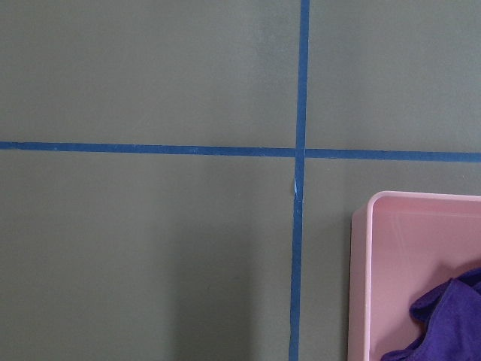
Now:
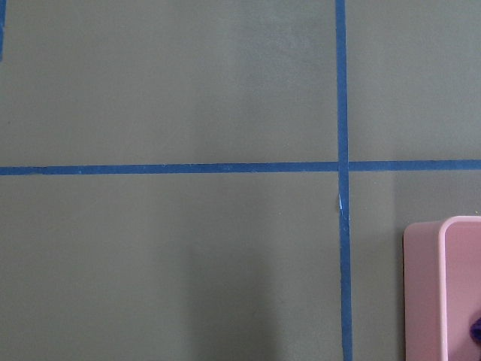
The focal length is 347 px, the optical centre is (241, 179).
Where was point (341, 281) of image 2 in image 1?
[292, 259]
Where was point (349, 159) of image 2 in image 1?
[306, 147]
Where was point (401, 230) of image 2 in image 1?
[350, 214]
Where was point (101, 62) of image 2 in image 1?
[82, 47]
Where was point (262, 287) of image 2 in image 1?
[219, 262]
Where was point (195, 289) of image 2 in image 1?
[156, 262]
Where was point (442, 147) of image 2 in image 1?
[391, 139]
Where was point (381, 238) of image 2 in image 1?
[331, 221]
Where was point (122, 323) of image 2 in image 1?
[85, 292]
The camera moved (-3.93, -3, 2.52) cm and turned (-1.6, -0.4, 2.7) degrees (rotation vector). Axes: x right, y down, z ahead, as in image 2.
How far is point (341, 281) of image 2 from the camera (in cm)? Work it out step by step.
Match in image 1: (292, 259)
Lens distortion: small
Without the rotation = (292, 259) rotated by (1.6, 0.4, -2.7) degrees = (298, 246)
Shift in x = 298 - 341 = -43 px
Pixels from centre = 298 - 241 = 57 px
Depth = (focal length * move right - pixels from centre * move ahead) / shift = (347 * (-3.93) - 57 * 2.52) / (-43) = (-1363.71 - 143.64) / (-43) = -1507.35 / (-43) = 35.1 cm
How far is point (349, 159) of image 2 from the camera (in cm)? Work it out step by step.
Match in image 1: (306, 147)
Lens distortion: small
Without the rotation = (306, 147) rotated by (1.6, 0.4, -2.7) degrees = (307, 134)
Shift in x = 307 - 349 = -42 px
Pixels from centre = 307 - 241 = 66 px
Depth = (focal length * move right - pixels from centre * move ahead) / shift = (347 * (-3.93) - 66 * 2.52) / (-42) = (-1363.71 - 166.32) / (-42) = -1530.03 / (-42) = 36.4 cm
